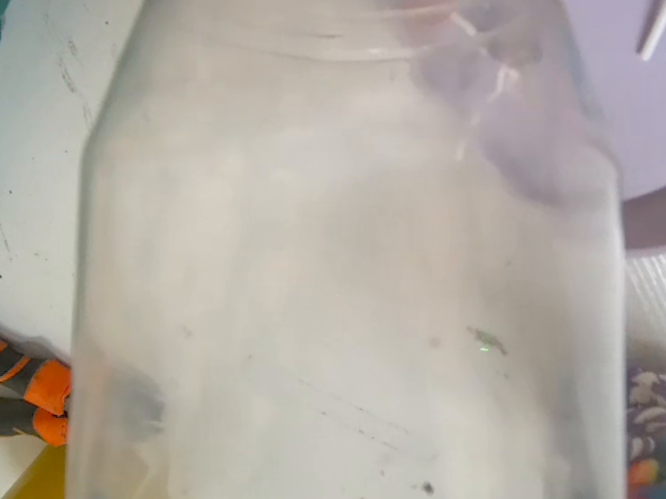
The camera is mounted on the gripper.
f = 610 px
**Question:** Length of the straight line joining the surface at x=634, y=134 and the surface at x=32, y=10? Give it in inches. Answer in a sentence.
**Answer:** Going straight from the surface at x=634, y=134 to the surface at x=32, y=10 covers 7.9 in.

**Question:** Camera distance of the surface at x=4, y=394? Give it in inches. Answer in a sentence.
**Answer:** From the viewpoint of this photo, the surface at x=4, y=394 is 13.6 in away.

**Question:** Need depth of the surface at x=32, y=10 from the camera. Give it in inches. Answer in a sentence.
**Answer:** The surface at x=32, y=10 appears at a camera distance of 8.3 in.

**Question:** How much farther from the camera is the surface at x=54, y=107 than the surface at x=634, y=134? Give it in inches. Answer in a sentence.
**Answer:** The depth gap between the surface at x=634, y=134 and the farther surface at x=54, y=107 is 2.7 in.

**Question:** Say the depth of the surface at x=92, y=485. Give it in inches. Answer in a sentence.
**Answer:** Measured from the camera, the surface at x=92, y=485 is 2.8 in away.

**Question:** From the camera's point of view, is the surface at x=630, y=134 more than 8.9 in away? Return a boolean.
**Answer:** False

